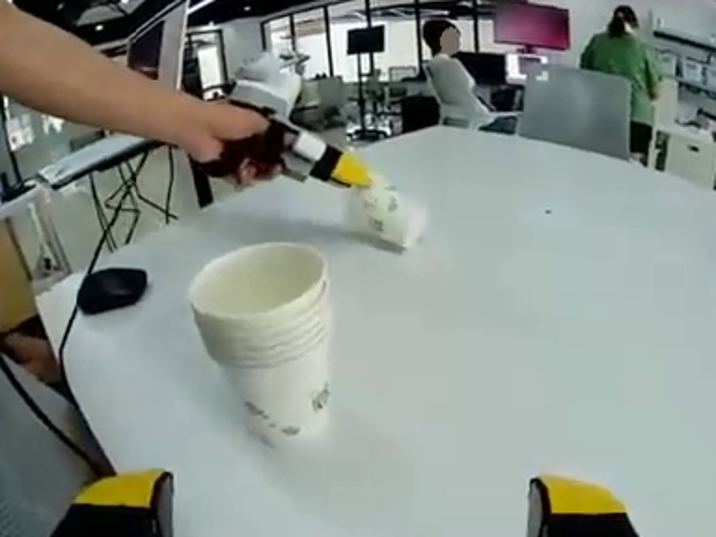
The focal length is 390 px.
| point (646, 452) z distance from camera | 189 mm |
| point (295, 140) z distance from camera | 390 mm |
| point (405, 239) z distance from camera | 450 mm |
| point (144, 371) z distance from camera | 297 mm |
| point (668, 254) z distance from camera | 418 mm |
